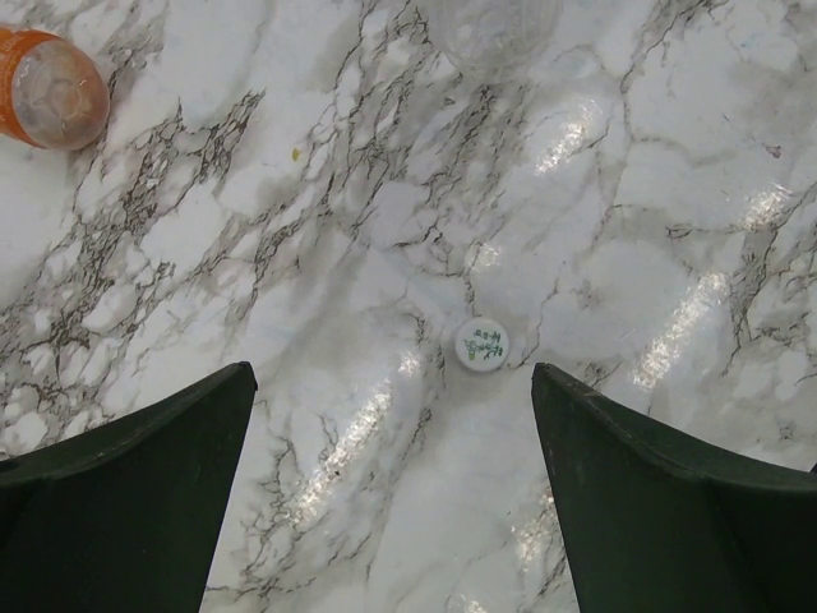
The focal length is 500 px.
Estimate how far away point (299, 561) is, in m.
0.28
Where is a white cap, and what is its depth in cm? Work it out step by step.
Pixel: (480, 344)
Edge pixels: (481, 318), (481, 372)
Span in pixels = 372 - 318 = 54 px
Real span ~ 3.0 cm
Depth = focal length * real span / span in pixels = 500 * 3.0 / 54 = 27.8 cm
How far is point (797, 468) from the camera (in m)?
0.25
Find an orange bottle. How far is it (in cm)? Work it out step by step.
Pixel: (55, 101)
Edge pixels: (54, 36), (54, 147)
Span in pixels = 147 - 36 = 111 px
Real span ~ 6.1 cm
Depth = focal length * real span / span in pixels = 500 * 6.1 / 111 = 27.5 cm
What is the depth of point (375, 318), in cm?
28.9
